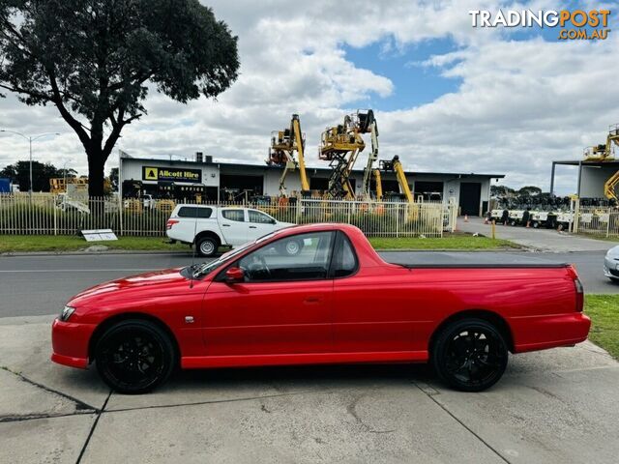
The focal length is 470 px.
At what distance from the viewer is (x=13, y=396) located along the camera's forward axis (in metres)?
4.06

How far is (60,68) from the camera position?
17875mm

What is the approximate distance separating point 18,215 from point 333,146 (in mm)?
19052

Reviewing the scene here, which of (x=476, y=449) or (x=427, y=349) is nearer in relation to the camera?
(x=476, y=449)

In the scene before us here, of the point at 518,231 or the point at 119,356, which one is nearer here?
the point at 119,356

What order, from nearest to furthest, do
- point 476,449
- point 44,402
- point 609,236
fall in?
point 476,449, point 44,402, point 609,236

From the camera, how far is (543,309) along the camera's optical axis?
438cm

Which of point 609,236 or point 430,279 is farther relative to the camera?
point 609,236

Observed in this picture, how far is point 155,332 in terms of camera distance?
4074 millimetres

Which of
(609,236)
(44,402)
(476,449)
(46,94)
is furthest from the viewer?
(609,236)

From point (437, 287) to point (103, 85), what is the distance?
18681 millimetres

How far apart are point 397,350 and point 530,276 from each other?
4.78 ft

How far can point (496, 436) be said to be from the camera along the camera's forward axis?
3.45m

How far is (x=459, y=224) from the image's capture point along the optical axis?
35.2 metres

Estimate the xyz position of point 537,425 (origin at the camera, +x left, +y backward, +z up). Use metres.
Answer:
(-1.78, -3.65, -1.51)

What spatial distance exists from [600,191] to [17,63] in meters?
57.5

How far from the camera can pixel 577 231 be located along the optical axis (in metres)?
28.6

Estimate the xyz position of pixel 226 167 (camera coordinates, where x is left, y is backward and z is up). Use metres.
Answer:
(8.42, -47.62, 6.55)

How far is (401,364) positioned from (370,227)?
18773mm

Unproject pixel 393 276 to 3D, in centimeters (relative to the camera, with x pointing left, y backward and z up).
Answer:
(-77, -429, -41)

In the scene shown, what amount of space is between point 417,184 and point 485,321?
169 feet

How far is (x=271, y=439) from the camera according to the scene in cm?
338

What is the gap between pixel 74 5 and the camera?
1731 centimetres
